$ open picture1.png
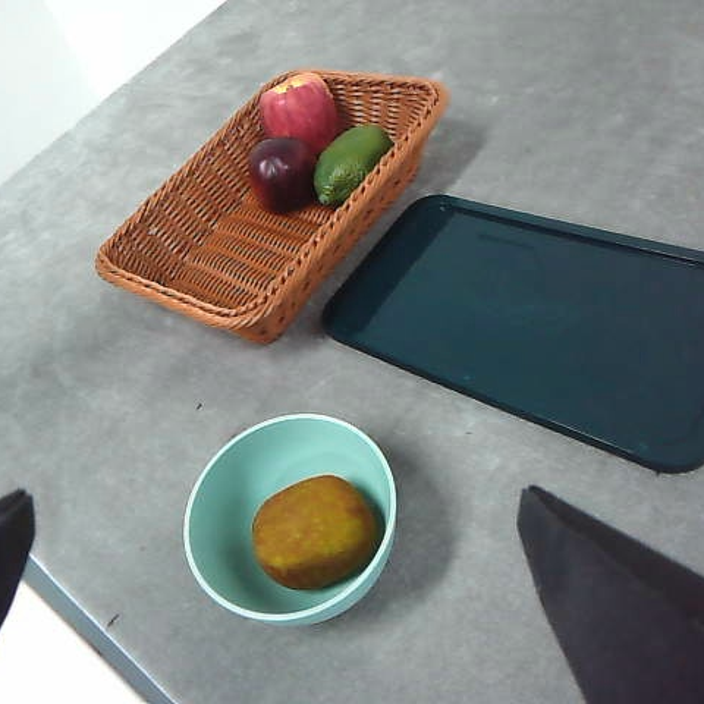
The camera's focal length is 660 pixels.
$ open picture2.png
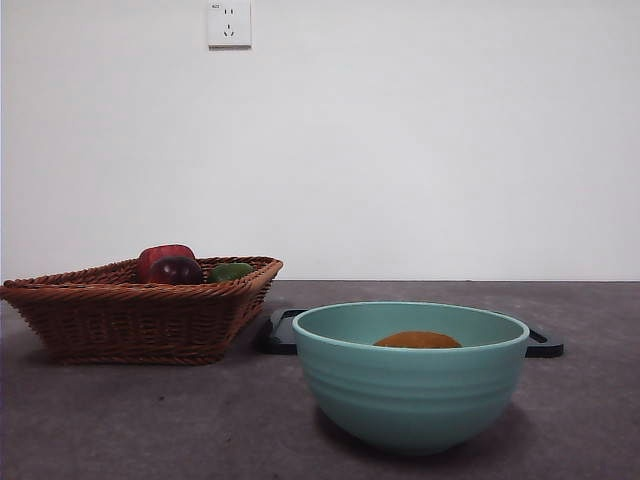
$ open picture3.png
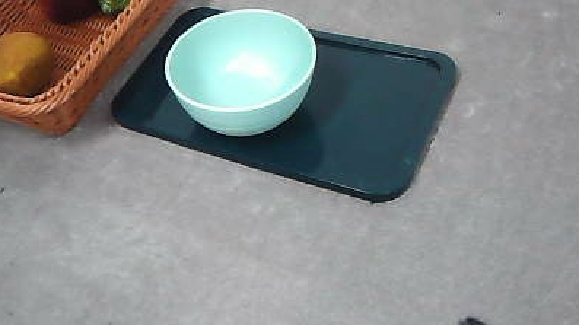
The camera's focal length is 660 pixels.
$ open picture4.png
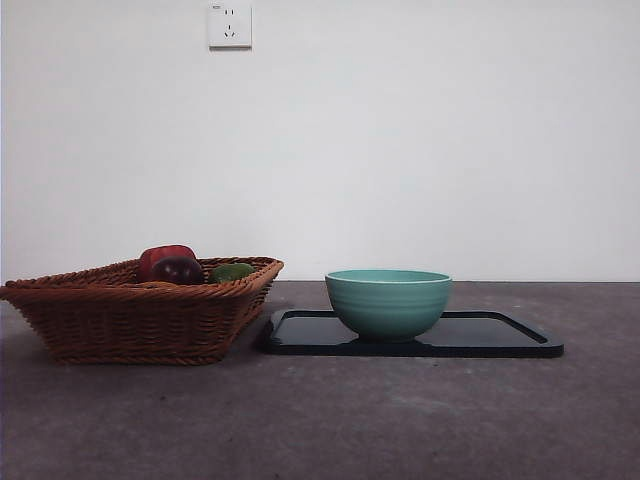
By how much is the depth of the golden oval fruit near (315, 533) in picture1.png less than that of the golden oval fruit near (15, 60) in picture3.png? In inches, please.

8.2

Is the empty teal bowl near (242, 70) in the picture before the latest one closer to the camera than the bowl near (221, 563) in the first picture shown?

No

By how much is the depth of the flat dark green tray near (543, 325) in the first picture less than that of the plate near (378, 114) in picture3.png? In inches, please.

3.5

